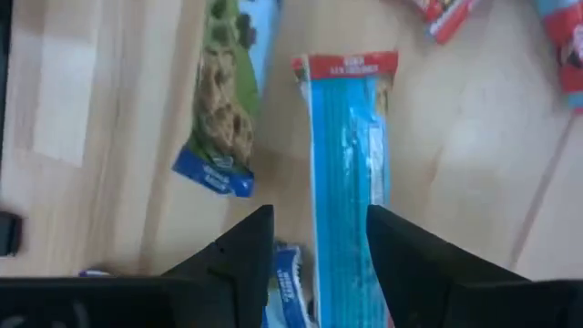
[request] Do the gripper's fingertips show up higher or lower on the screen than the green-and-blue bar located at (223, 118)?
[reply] Lower
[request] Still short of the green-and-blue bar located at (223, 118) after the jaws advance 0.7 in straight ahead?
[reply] Yes
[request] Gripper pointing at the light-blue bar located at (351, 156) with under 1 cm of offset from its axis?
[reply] No
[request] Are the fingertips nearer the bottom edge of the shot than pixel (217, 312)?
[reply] No
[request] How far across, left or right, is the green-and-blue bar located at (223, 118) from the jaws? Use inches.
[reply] 1.6 in left
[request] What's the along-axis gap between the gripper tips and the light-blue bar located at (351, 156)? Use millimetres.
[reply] 15 mm
